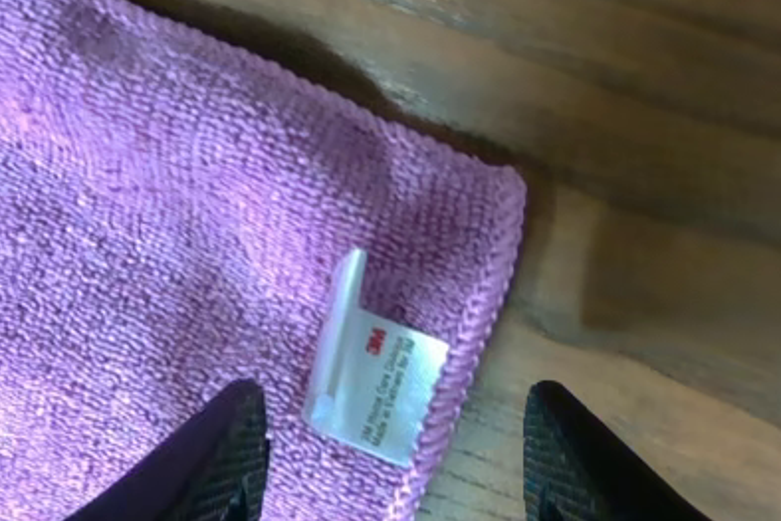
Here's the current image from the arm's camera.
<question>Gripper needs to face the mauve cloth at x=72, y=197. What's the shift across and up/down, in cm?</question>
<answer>Left: 6 centimetres, up: 2 centimetres</answer>
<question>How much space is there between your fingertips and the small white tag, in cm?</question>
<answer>2 centimetres</answer>
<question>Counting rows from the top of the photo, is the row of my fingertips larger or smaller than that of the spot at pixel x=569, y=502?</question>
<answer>Smaller</answer>
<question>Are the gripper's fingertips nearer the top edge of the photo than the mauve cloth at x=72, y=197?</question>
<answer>No</answer>
